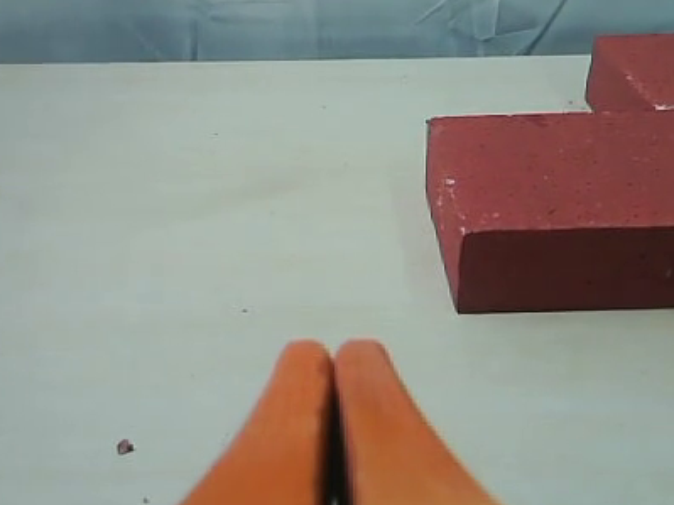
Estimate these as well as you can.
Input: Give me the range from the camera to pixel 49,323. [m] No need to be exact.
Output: It's about 0.41 m away.
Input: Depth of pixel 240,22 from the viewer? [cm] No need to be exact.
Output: I'd say 70 cm.
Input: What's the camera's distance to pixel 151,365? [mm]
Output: I'd say 387 mm.
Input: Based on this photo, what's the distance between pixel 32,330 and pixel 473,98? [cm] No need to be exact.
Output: 36 cm
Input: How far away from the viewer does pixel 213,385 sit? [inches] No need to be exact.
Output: About 15 in.
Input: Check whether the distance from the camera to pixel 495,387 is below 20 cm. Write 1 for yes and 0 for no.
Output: 0
